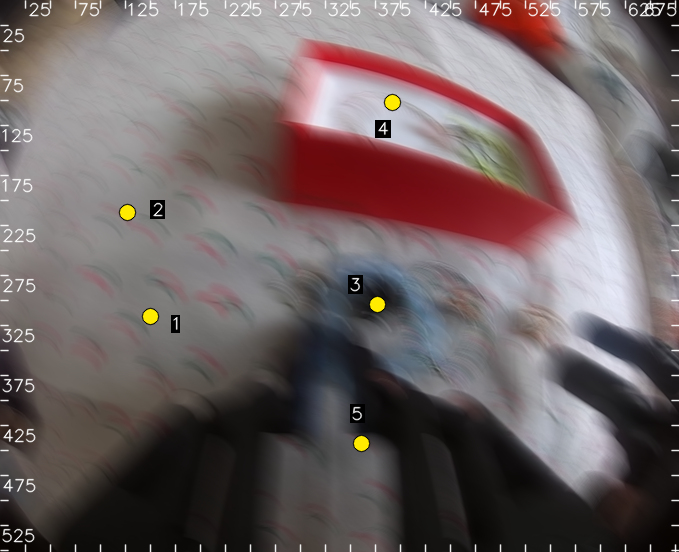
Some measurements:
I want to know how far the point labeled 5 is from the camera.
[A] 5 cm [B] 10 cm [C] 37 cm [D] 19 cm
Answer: B
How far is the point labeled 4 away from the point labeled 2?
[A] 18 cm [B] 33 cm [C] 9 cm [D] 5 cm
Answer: A
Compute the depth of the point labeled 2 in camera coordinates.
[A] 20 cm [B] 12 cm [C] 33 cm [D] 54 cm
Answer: B
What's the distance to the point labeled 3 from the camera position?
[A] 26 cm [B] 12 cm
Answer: B
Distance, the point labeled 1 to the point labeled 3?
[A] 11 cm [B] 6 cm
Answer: A
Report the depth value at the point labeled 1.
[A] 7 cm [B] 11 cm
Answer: B
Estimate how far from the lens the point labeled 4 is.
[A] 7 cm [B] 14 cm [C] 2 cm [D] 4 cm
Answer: B
